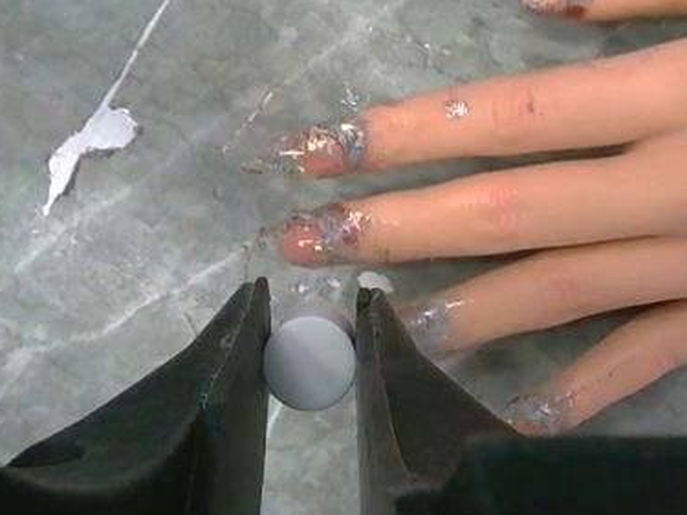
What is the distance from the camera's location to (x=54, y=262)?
0.212m

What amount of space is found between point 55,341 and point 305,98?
93mm

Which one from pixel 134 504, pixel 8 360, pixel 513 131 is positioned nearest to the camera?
pixel 134 504

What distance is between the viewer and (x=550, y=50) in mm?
184

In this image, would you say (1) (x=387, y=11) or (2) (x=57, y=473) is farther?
(1) (x=387, y=11)

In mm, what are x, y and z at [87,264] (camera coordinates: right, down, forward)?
(-68, 2, 210)

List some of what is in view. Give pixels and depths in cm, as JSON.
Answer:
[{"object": "round grey cap", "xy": [310, 361], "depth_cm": 13.5}]

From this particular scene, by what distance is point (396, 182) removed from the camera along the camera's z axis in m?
0.194

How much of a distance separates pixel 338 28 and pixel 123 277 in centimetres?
8.5

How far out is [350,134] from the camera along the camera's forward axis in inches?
6.49

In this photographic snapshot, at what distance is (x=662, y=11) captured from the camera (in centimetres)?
16.4

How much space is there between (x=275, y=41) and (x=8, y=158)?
0.080 metres

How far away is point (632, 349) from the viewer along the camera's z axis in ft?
0.564

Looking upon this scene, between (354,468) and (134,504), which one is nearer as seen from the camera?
(134,504)

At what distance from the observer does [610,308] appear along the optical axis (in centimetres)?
17.3

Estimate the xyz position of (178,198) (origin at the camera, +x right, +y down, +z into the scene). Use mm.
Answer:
(-42, -15, 204)

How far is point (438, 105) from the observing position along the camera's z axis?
16.4 cm

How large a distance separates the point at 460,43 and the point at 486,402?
0.283ft
